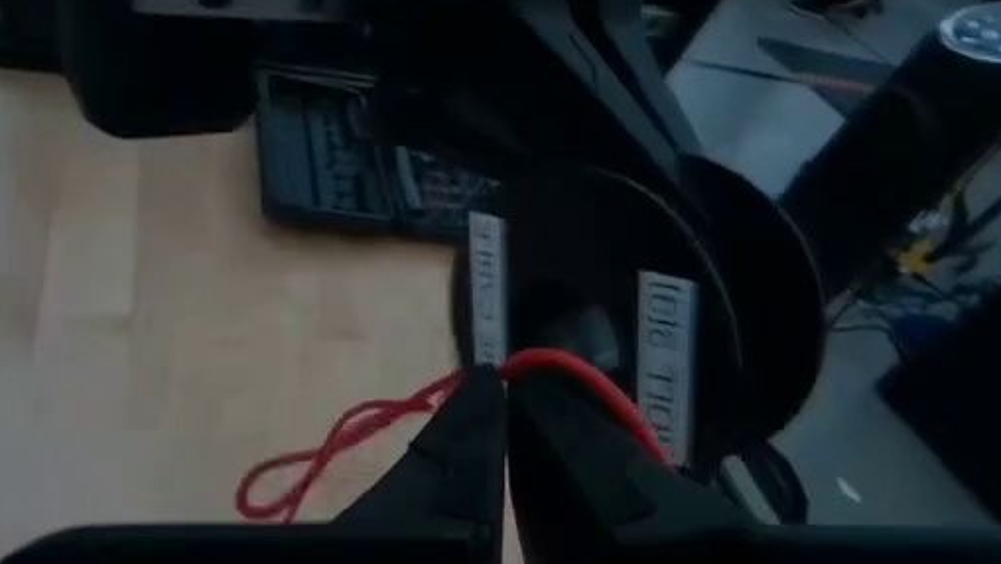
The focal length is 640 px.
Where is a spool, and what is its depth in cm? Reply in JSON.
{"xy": [655, 322], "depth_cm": 12.1}
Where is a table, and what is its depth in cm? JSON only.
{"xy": [324, 468], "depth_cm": 31.7}
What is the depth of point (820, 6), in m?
4.597
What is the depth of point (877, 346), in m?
1.989
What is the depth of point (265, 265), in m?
0.398
